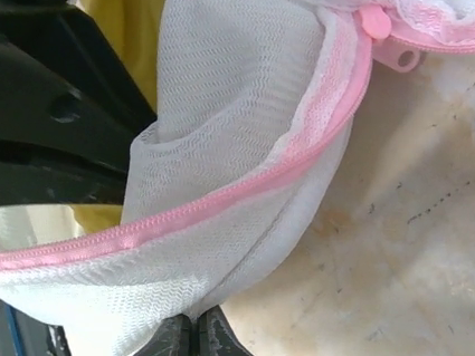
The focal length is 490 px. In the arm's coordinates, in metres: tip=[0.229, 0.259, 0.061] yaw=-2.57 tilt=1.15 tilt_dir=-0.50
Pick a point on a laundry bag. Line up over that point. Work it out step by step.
Laundry bag: pixel (274, 38)
Spot straight below the gripper: (197, 312)
Gap right in the image ≈ 0.038 m
Gap up in the image ≈ 0.070 m
Image right, in the arm's axes = (cos(yaw), sin(yaw)) = (cos(-2.57), sin(-2.57)) = (-0.841, -0.541)
Image up, in the arm's axes = (-sin(yaw), cos(yaw)) = (0.541, -0.841)
Move = gap right × image right + gap up × image up = 0.038 × (-0.841, -0.541) + 0.070 × (0.541, -0.841) = (0.006, -0.079) m
New position = tip + move = (0.229, 0.259) + (0.006, -0.079) = (0.235, 0.180) m
Distance to move = √(0.006² + (-0.079)²) = 0.079 m
Lined up to begin with (within 0.02 m)? 0.079 ≥ 0.02, so no
